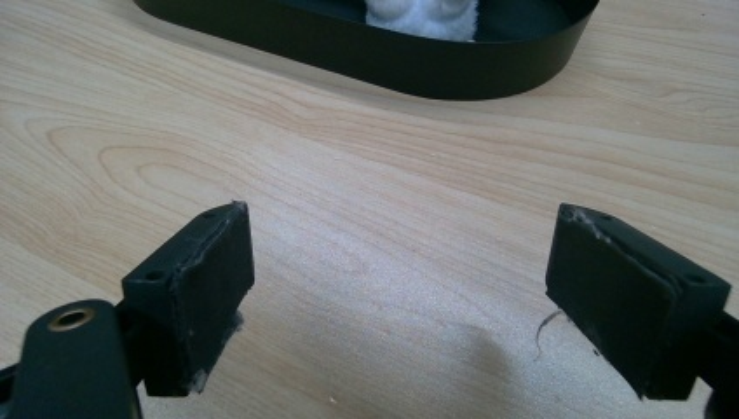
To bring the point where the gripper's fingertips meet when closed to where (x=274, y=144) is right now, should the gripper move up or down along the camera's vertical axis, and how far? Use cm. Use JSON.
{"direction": "up", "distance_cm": 3.5}

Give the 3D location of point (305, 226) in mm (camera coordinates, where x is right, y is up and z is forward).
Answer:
(-23, -6, 140)

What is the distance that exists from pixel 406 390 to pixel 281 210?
0.076 m

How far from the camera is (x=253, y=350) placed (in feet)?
0.371

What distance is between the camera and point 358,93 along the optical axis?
0.185 m

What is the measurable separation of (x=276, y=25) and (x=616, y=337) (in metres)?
0.189

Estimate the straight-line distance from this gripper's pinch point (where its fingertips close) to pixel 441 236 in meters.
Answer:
0.031

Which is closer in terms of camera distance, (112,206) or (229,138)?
(112,206)

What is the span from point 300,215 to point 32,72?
17.0 cm

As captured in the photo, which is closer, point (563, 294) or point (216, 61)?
point (563, 294)

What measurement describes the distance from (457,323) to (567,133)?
4.22 inches

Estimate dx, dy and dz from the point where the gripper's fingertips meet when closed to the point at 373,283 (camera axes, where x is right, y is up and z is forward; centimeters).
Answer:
(-0.7, -1.8, 1.4)

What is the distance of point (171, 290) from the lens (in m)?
0.063

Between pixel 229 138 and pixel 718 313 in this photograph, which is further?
pixel 229 138

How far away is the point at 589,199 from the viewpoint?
149mm

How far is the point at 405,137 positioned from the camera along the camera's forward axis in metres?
0.168

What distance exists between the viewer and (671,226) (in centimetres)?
14.2

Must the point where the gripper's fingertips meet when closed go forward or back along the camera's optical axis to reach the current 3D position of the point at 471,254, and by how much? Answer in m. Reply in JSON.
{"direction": "forward", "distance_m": 0.021}

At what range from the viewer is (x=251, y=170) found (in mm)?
155

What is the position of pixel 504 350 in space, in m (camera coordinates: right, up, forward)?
(0.041, -0.043, 0.114)

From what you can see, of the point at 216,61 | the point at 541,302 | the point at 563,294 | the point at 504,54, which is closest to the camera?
the point at 563,294

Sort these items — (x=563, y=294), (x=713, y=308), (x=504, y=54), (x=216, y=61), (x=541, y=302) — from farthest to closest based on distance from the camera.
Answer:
(x=216, y=61) > (x=504, y=54) > (x=541, y=302) > (x=563, y=294) > (x=713, y=308)

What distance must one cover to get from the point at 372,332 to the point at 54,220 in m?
0.124

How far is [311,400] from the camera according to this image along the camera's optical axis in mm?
105

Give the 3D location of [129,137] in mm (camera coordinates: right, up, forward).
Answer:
(-105, 32, 165)

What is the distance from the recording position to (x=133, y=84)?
18.7 centimetres
